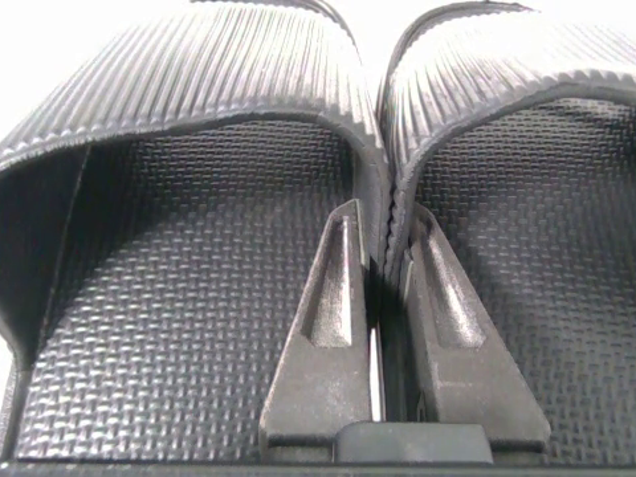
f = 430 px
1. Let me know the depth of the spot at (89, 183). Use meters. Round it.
~0.19 m
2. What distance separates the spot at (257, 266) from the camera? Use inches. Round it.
~7 in
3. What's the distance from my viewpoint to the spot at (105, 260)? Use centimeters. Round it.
~18 cm
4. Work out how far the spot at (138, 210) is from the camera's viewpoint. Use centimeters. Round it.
~19 cm
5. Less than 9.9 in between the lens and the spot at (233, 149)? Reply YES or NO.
YES
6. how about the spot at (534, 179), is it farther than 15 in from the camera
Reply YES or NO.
NO
